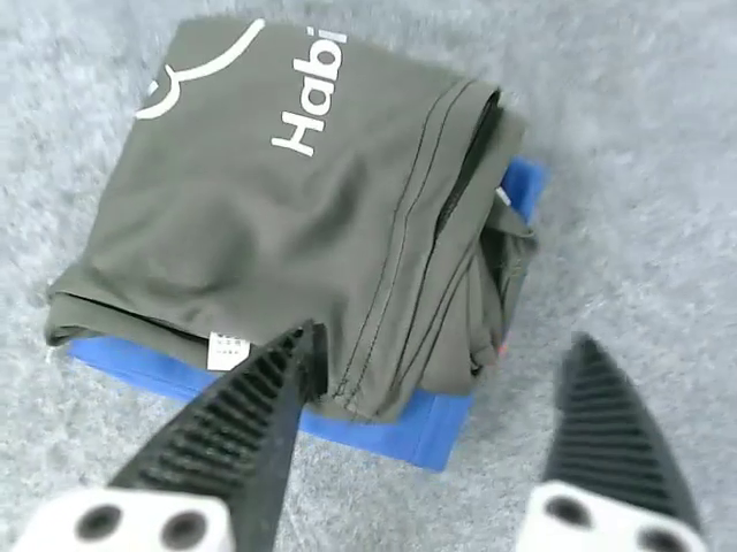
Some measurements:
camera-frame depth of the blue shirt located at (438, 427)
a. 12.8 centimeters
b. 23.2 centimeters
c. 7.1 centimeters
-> b.
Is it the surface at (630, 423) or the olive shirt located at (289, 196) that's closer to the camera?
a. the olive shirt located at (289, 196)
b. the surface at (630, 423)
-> b.
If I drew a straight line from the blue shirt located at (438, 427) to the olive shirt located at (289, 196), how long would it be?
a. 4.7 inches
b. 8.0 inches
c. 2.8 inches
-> a.
